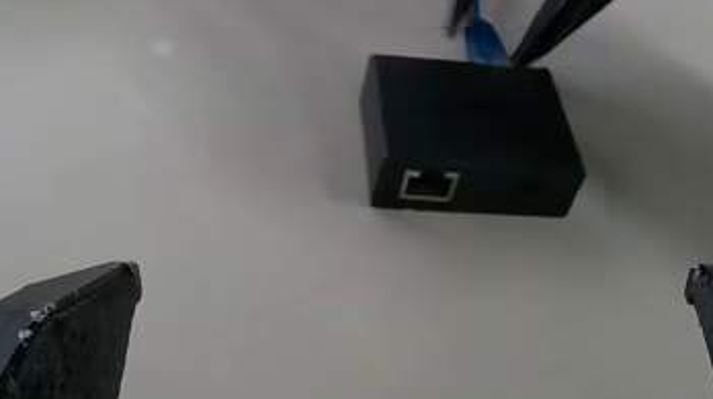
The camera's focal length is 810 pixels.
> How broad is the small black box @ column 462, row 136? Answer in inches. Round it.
2 inches
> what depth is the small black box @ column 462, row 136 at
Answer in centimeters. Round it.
21 centimeters
